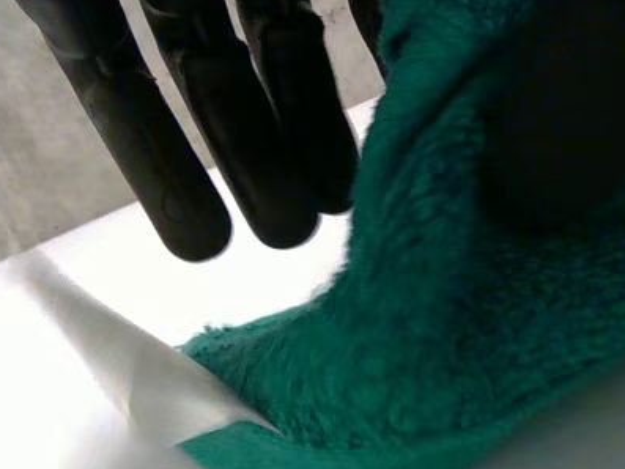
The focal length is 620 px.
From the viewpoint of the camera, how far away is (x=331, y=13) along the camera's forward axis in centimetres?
72.2

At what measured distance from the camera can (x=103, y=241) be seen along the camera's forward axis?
487 mm

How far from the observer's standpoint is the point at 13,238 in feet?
1.776

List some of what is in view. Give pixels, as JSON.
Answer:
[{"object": "towel", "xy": [457, 312]}]

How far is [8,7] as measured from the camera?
534mm

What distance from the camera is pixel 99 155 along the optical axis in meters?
0.580

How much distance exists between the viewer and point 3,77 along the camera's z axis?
1.753ft
